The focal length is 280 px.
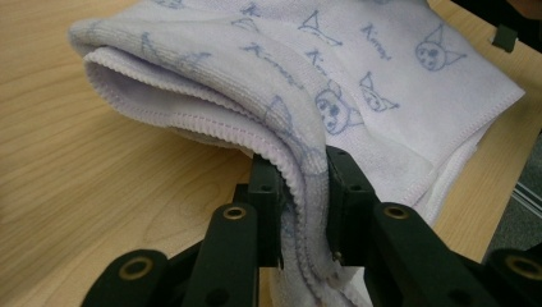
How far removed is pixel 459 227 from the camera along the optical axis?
0.163m

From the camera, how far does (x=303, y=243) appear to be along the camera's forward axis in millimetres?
91

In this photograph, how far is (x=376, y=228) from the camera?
0.069 m

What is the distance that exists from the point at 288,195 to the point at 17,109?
0.538 feet

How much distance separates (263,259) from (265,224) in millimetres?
11

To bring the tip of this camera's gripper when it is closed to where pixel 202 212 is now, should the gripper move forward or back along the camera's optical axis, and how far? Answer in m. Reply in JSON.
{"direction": "forward", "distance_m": 0.028}

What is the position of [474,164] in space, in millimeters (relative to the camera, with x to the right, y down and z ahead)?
(142, 7, 192)

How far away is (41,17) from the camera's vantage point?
0.193 meters

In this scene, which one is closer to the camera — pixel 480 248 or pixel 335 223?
pixel 335 223

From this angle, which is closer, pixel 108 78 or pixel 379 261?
pixel 379 261

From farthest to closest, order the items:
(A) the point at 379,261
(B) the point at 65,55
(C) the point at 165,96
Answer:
(B) the point at 65,55
(C) the point at 165,96
(A) the point at 379,261

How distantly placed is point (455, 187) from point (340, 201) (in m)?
0.140

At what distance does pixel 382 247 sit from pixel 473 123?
0.158 metres

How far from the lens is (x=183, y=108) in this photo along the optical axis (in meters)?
0.094

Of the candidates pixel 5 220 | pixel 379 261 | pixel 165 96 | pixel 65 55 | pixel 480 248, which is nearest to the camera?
pixel 379 261

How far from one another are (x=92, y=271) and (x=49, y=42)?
156mm

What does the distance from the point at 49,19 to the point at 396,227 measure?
251 mm

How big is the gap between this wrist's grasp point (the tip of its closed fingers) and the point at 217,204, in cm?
5.3

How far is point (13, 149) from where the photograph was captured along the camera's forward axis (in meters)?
0.142

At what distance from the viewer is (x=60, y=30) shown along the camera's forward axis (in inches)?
7.49

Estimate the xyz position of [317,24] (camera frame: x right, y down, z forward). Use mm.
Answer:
(29, -81, 175)

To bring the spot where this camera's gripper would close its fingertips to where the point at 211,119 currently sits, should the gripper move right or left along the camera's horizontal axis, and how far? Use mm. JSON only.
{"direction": "left", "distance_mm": 29}

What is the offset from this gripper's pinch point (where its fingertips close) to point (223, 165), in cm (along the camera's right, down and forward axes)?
(-3.7, -0.1, 4.4)

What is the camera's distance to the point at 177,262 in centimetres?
6.4

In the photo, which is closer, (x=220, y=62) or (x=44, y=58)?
(x=220, y=62)

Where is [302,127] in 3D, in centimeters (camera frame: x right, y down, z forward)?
(1.0, -0.9, 9.1)

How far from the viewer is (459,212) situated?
16.7 centimetres
